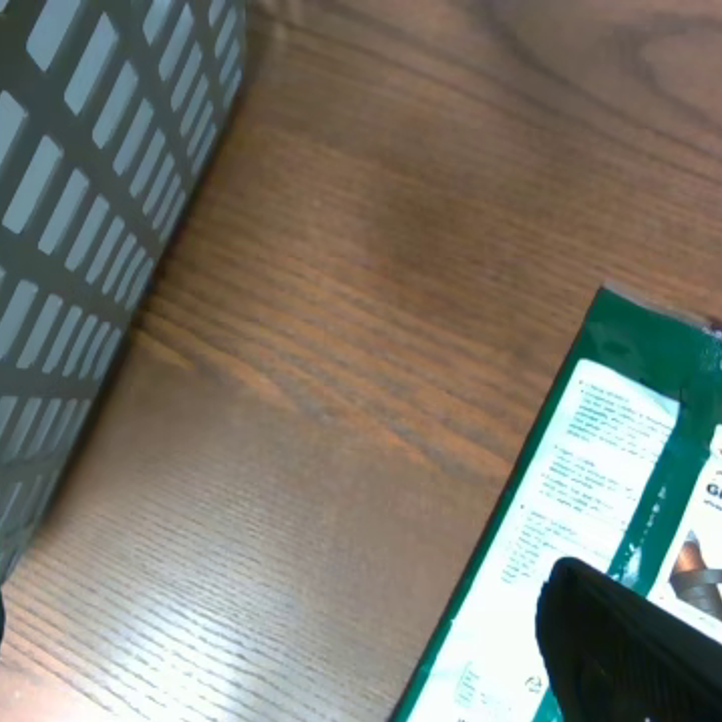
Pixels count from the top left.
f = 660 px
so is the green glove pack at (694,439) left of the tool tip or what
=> No.
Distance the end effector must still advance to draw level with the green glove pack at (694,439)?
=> 7.6 inches ahead.
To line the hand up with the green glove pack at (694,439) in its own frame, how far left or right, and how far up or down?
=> The gripper should go 8.2 inches right and 3.9 inches down.
